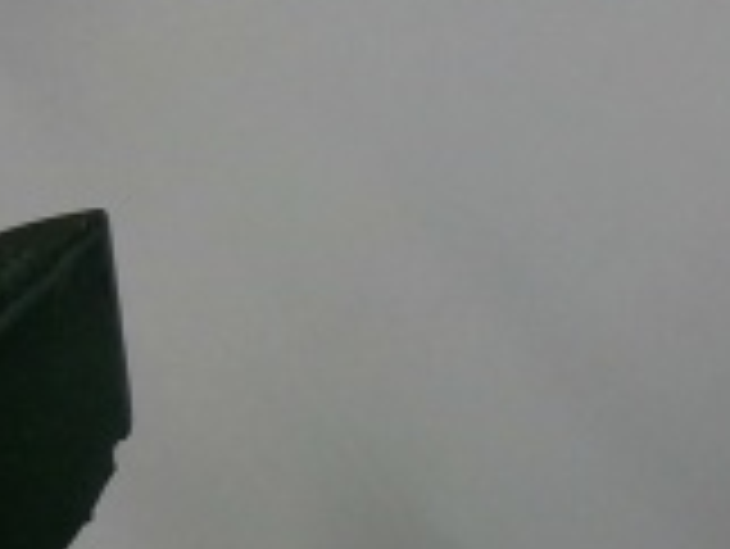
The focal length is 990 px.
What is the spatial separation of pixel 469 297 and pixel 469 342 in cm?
1.0

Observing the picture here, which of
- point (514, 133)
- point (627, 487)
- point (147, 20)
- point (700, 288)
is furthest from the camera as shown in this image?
point (147, 20)

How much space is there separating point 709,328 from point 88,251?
14.3 centimetres

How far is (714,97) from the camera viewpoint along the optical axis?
0.226 metres

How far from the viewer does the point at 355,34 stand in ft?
0.815

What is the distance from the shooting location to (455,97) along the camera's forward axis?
9.21 inches

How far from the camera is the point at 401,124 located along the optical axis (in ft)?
0.757

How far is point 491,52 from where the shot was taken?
0.790ft

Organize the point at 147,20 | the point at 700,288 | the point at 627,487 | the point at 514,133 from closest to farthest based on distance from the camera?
the point at 627,487 < the point at 700,288 < the point at 514,133 < the point at 147,20

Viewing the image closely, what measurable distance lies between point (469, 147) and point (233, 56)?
0.216 feet

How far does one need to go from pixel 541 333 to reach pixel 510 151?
0.156 ft

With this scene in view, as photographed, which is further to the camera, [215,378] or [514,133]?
[514,133]

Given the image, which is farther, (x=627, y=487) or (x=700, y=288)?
(x=700, y=288)

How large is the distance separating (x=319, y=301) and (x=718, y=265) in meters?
0.084

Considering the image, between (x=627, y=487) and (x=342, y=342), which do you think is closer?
(x=627, y=487)

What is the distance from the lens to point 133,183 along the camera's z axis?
9.01 inches

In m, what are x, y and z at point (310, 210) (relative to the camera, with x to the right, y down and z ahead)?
(-0.011, -0.014, 0.220)

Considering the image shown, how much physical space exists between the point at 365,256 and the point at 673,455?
75 millimetres

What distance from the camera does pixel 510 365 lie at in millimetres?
194

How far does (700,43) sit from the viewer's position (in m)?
0.236

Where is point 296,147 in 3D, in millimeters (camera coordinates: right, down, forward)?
(-15, -29, 230)

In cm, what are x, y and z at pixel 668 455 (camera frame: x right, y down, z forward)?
(5.7, 3.4, 18.1)

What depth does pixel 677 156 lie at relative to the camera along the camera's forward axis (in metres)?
0.218
